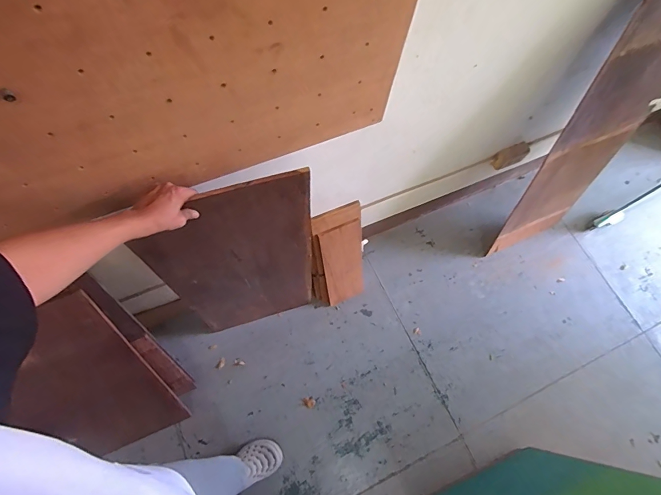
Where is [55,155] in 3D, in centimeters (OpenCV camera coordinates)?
(-40.8, -13.7, 56.5)

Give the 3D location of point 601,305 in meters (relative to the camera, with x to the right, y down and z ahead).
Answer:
(1.170, 0.250, 1.647)

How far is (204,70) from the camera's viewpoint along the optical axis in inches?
21.46

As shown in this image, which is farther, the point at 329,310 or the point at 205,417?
the point at 329,310

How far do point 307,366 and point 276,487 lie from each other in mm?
407

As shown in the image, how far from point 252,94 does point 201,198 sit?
212 millimetres

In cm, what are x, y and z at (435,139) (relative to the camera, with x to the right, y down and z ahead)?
(30.8, -31.8, 112.1)

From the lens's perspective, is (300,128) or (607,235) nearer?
(300,128)

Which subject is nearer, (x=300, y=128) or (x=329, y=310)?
(x=300, y=128)

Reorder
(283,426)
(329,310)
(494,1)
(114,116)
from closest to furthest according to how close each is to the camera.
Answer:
(114,116) < (494,1) < (283,426) < (329,310)

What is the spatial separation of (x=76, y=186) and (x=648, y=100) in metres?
1.512

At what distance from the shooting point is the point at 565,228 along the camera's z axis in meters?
1.755

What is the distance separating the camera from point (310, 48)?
594mm

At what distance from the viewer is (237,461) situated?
114.8 centimetres

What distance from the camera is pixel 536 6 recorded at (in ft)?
2.562

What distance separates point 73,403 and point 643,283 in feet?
7.170

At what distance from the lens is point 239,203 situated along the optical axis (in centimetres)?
76.7

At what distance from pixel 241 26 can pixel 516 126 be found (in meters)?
1.042

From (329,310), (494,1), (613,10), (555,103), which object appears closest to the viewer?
(494,1)

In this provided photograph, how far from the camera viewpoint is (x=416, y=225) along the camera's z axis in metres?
1.704

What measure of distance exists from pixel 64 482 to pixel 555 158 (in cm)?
135.8

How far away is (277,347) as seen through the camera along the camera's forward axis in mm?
1490

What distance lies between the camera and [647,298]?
1653 mm
